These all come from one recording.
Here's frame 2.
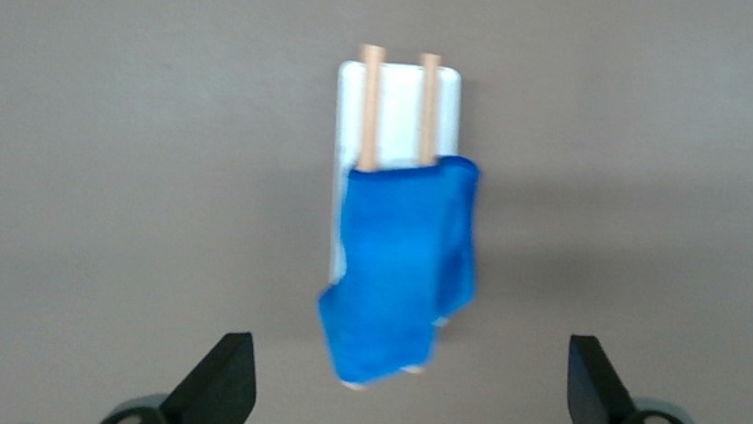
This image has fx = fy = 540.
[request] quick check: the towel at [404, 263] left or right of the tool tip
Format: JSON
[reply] {"answer": "left"}
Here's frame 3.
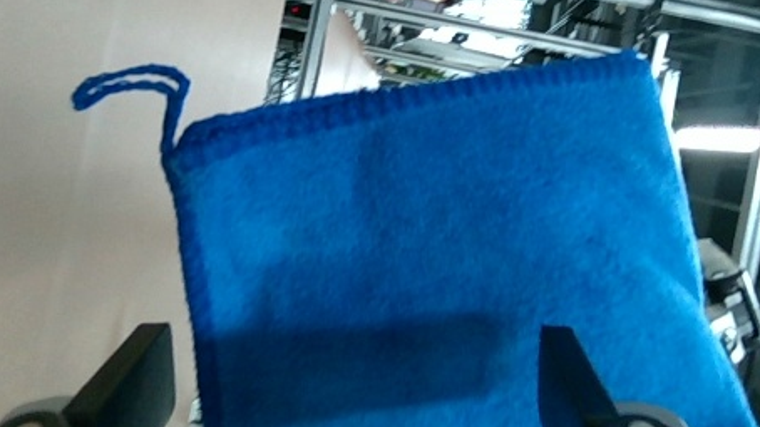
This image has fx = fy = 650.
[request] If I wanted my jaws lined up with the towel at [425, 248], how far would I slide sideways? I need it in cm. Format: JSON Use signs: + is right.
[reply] {"right_cm": 1.8}
